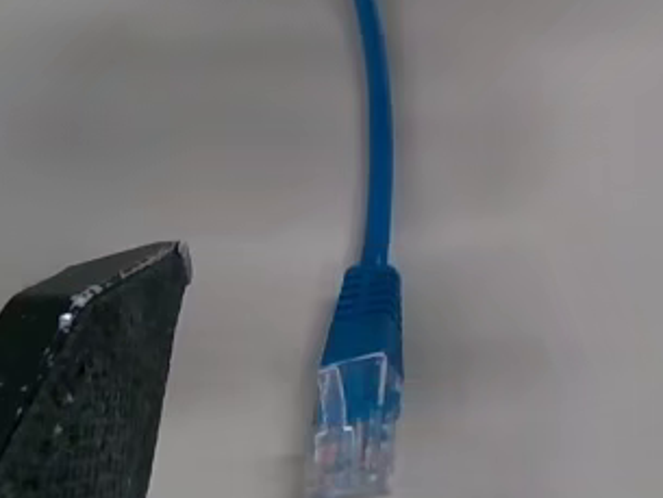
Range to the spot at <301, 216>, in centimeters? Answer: 16.3 centimeters or so.
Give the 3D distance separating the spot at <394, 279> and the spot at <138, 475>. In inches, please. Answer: Approximately 2.8 inches.
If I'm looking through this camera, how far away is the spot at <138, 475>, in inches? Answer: 3.5 inches.
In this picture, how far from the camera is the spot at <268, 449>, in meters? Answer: Maybe 0.134 meters.
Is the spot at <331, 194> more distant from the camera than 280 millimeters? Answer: no
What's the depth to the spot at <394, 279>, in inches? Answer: That's 5.9 inches.
